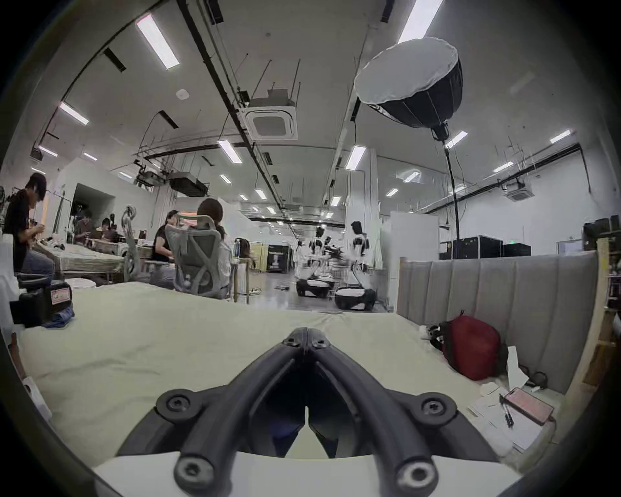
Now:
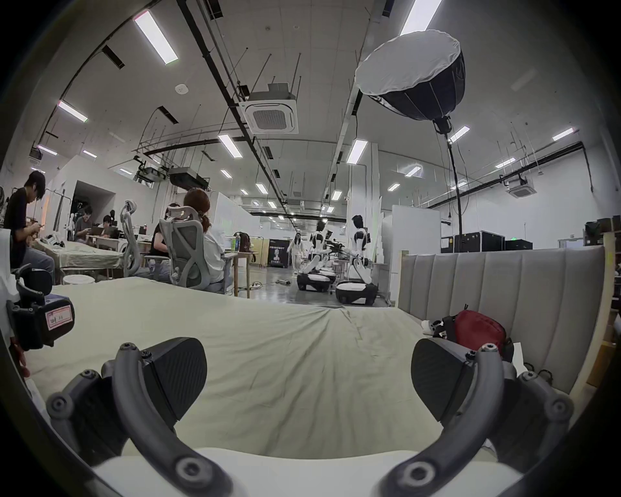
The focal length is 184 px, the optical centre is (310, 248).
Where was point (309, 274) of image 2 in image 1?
[308, 279]
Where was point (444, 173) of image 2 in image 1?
[442, 178]
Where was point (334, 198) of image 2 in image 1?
[333, 204]
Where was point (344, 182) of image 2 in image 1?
[343, 187]
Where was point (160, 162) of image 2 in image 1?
[160, 167]
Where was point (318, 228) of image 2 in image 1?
[317, 234]
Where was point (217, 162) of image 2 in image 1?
[217, 168]
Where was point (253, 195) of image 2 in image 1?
[252, 201]
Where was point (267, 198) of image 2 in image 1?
[266, 204]
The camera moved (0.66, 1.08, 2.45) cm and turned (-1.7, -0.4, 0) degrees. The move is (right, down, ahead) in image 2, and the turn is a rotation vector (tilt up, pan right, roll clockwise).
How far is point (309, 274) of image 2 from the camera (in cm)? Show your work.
Match in image 1: (308, 279)
Lens distortion: small
With the camera's turn undone = (308, 279) rotated by (1.7, 0.4, 0) degrees = (309, 273)
Parallax in y = 273 - 274 = -1 px, too small to triangulate
Depth ≈ 404.1 cm
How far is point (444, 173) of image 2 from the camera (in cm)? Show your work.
Match in image 1: (442, 178)
Lens distortion: too large to triangulate
Depth ≈ 624.7 cm
